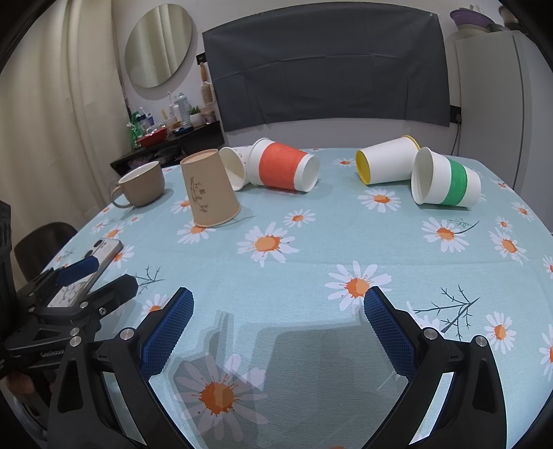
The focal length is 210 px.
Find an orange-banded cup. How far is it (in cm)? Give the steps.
Position in the image: (275, 164)
Edges: (249, 157), (316, 180)
Span in pixels = sqrt((316 - 249)**2 + (180 - 157)**2) = 71 px
True span ~ 10.4 cm
Depth = focal length * true span / span in pixels = 210 * 10.4 / 71 = 30.8 cm
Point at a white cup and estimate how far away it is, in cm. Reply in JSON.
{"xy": [440, 180], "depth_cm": 18.4}
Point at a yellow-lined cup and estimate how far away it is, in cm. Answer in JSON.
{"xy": [389, 161], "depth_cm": 25.4}
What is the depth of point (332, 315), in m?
0.141
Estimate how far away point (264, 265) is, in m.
0.195
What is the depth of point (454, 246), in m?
0.164
